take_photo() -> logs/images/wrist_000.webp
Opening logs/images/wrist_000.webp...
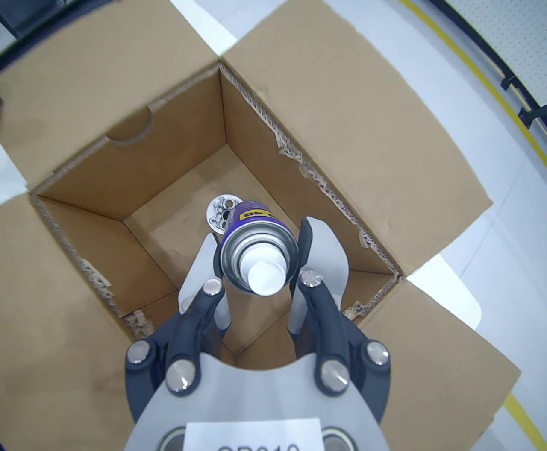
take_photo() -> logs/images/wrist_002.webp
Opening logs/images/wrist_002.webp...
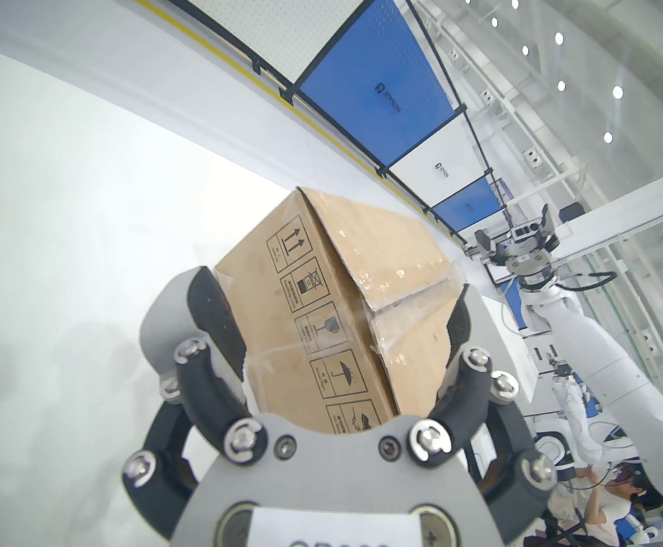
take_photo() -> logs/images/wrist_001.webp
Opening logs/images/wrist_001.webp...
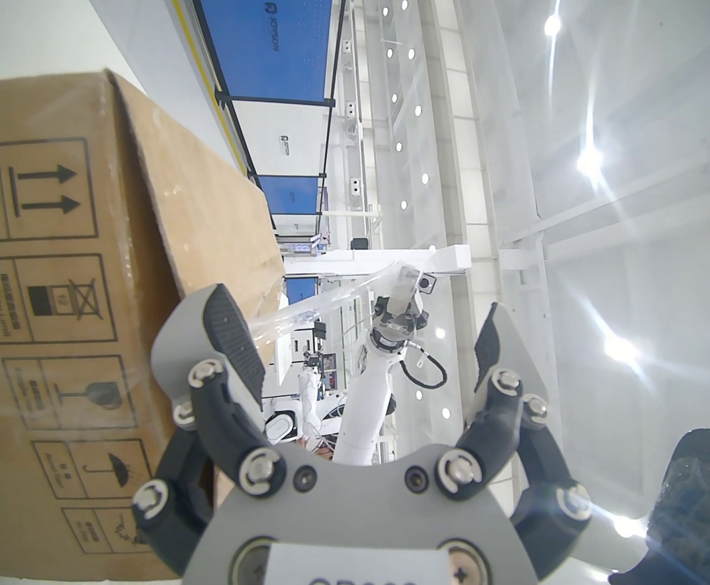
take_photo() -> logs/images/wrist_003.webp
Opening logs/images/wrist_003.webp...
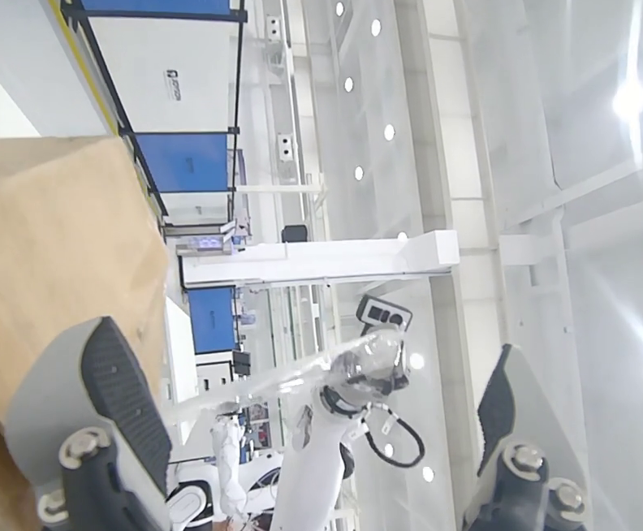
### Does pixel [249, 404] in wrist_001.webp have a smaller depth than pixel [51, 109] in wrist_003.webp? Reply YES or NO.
YES

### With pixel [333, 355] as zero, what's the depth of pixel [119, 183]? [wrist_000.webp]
191 mm

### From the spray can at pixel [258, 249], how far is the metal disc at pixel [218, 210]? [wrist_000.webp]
206 mm

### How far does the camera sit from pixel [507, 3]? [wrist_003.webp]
4973 mm

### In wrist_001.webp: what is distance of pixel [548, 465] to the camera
68 mm

